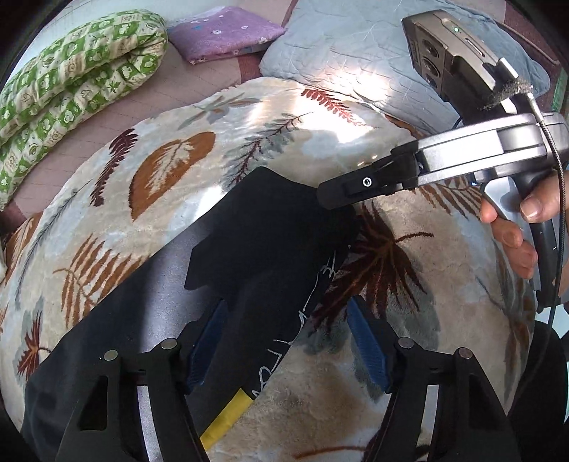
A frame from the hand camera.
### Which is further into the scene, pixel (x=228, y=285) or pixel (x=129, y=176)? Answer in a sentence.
The more distant is pixel (x=129, y=176).

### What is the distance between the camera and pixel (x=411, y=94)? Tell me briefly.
Looks like 28.4 cm.

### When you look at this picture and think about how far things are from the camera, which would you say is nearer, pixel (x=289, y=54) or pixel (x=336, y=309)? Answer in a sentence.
It looks like pixel (x=336, y=309) is nearer.

